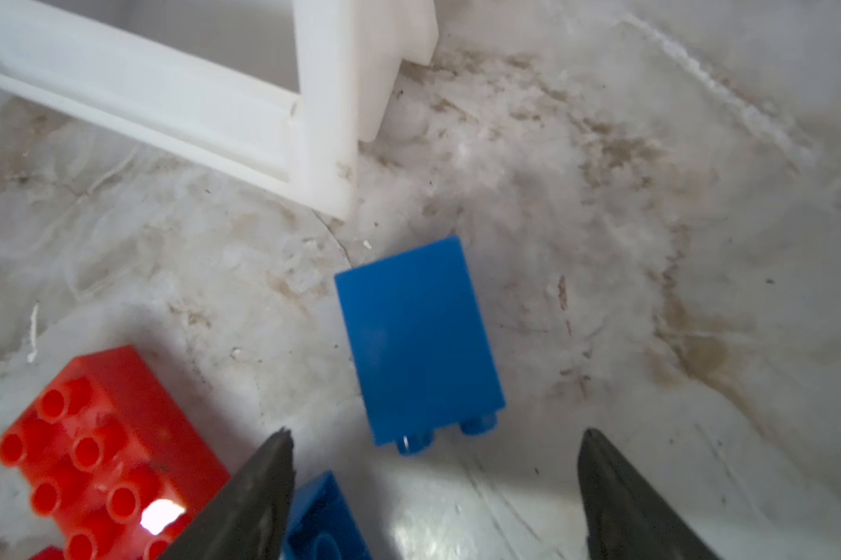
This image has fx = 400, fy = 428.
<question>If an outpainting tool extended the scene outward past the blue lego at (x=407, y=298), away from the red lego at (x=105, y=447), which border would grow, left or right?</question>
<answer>right</answer>
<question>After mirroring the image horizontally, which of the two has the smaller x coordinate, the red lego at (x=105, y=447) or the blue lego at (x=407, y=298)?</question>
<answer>the blue lego</answer>
